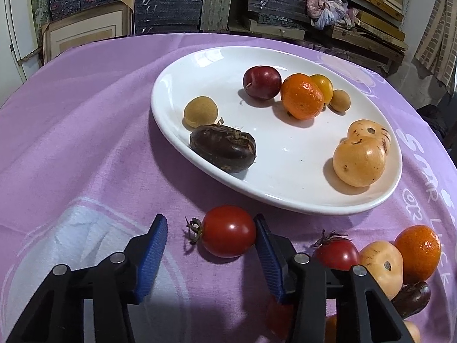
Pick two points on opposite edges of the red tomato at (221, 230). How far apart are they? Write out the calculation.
Real size: about 2.9 cm
Opposite edges: (216, 207), (229, 258)
Size in pixels = sqrt((229 - 216)^2 + (258 - 207)^2) = 53 px
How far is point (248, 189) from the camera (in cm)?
10.3
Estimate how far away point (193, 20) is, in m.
0.981
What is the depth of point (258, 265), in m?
0.113
